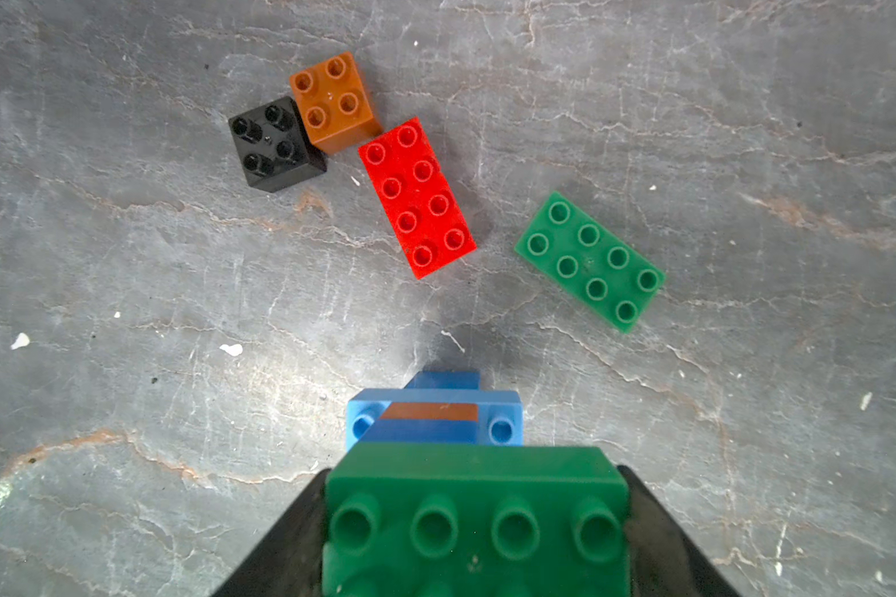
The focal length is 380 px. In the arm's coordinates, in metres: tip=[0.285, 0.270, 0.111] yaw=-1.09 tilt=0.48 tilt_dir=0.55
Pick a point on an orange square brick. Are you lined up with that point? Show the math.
Orange square brick: pixel (342, 124)
Going straight down, the gripper lands at: (476, 486)
Gap right in the picture ≈ -0.065 m
Gap up in the picture ≈ 0.114 m
Picture right, in the arm's axes = (cos(yaw), sin(yaw)) = (cos(-1.09), sin(-1.09)) = (0.462, -0.887)
Picture up, in the arm's axes = (-sin(yaw), cos(yaw)) = (0.887, 0.462)
Move = gap right · picture right + gap up · picture up = -0.065 · (0.462, -0.887) + 0.114 · (0.887, 0.462) = (0.071, 0.110) m
Goal = tip + move = (0.285, 0.270) + (0.071, 0.110) = (0.356, 0.380) m
Length of the move = √(0.071² + 0.110²) = 0.131 m
Lined up (within 0.02 m)? 0.131 ≥ 0.02, so no
